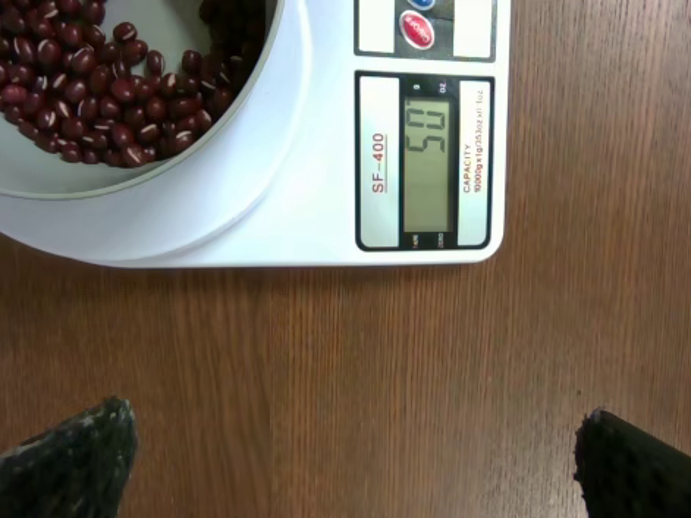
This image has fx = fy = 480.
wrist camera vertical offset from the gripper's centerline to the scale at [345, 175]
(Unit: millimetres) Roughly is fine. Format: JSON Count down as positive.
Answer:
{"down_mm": -23}
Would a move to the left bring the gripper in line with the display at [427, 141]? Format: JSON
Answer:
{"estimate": false}
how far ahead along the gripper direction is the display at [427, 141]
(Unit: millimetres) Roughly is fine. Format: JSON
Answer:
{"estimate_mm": 120}
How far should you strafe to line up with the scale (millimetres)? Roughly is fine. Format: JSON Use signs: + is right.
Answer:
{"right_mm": -7}
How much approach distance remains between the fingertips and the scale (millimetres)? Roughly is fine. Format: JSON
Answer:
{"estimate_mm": 109}
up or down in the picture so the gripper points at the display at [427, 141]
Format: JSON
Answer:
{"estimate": "up"}
